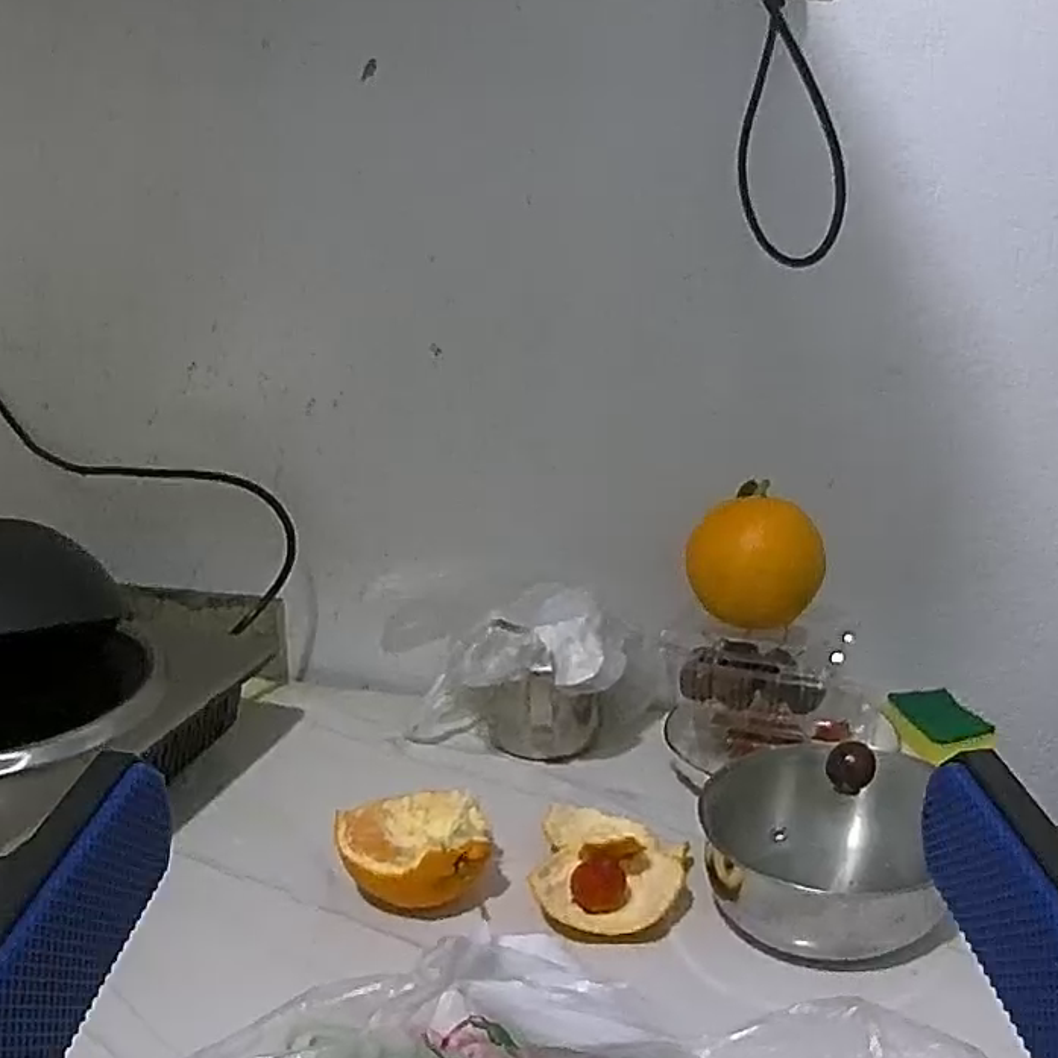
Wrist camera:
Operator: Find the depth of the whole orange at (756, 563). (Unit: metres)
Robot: About 0.586 metres
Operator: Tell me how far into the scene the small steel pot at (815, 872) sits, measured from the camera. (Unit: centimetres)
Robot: About 45.2 centimetres
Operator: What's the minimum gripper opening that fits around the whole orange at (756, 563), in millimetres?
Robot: About 90 millimetres
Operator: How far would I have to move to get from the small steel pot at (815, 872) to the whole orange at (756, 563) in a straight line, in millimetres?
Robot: About 205 millimetres
